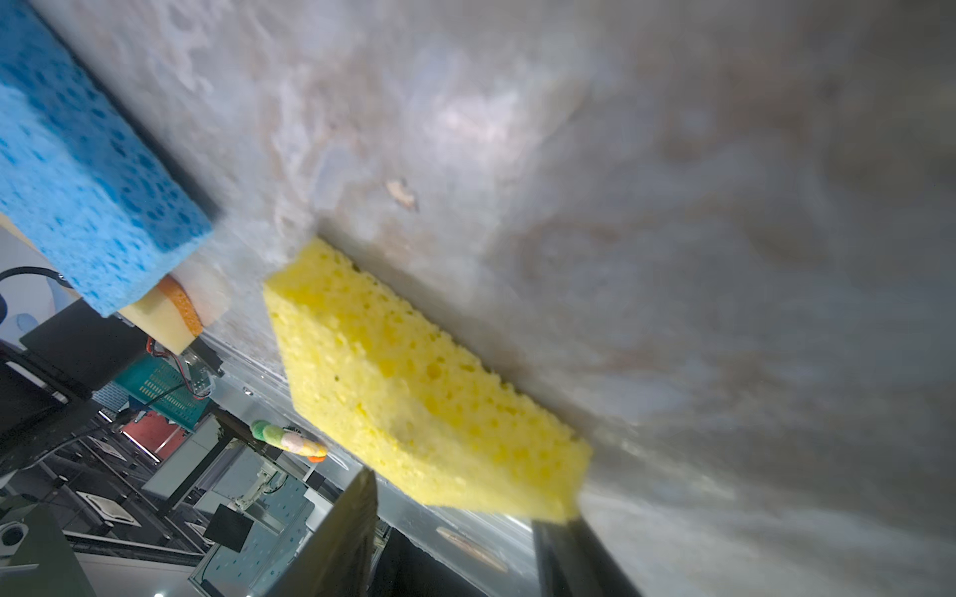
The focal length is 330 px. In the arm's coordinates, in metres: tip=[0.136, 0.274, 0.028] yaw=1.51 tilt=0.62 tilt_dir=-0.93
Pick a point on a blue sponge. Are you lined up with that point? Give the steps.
Blue sponge: at (91, 197)
Going straight down, the gripper lands at: (449, 489)
Error right in the picture ≈ -0.097 m
Error up in the picture ≈ 0.058 m
Picture right, in the arm's axes = (cos(yaw), sin(yaw)) = (cos(1.51), sin(1.51)) = (0.061, 0.998)
Picture up, in the arm's axes = (-sin(yaw), cos(yaw)) = (-0.998, 0.061)
Move = error right × picture right + error up × picture up = -0.097 × (0.061, 0.998) + 0.058 × (-0.998, 0.061) = (-0.064, -0.093) m
Target = tip + move = (0.136, 0.274) + (-0.064, -0.093) = (0.072, 0.181) m
Length of the move = √((-0.064)² + (-0.093)²) = 0.113 m
Lined up (within 0.02 m)? 0.113 ≥ 0.02, so no
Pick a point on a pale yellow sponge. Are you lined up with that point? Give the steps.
Pale yellow sponge: at (403, 396)
Going straight down, the gripper lands at: (449, 489)
Error right in the picture ≈ -0.012 m
Error up in the picture ≈ 0.038 m
Picture right, in the arm's axes = (cos(yaw), sin(yaw)) = (cos(1.51), sin(1.51)) = (0.061, 0.998)
Picture up, in the arm's axes = (-sin(yaw), cos(yaw)) = (-0.998, 0.061)
Move = error right × picture right + error up × picture up = -0.012 × (0.061, 0.998) + 0.038 × (-0.998, 0.061) = (-0.039, -0.010) m
Target = tip + move = (0.136, 0.274) + (-0.039, -0.010) = (0.097, 0.264) m
Length of the move = √((-0.039)² + (-0.010)²) = 0.040 m
Lined up (within 0.02 m)? 0.040 ≥ 0.02, so no
